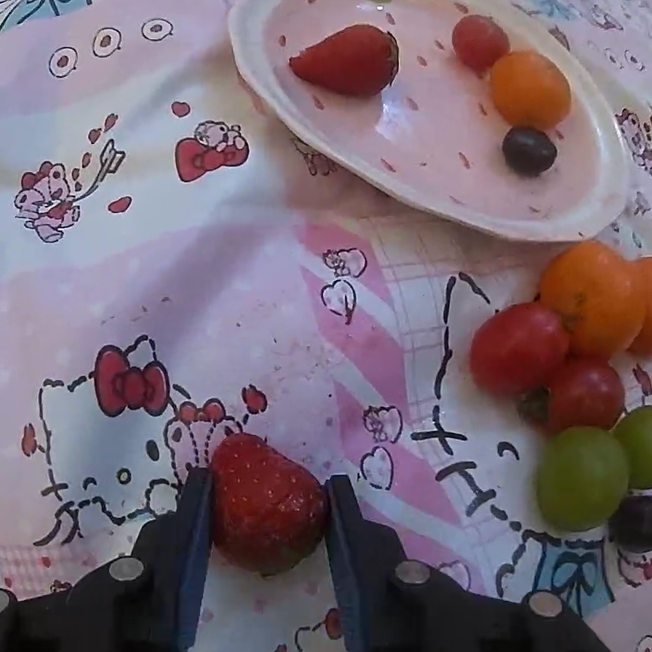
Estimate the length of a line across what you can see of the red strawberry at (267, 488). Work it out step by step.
Real size ~ 3.6 cm
Edge pixels: (266, 441), (271, 575)
Apparent size = sqrt((271 - 266)**2 + (575 - 441)**2) = 134 px
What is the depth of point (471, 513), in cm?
11.9
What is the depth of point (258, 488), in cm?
10.8
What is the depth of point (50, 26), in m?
0.147
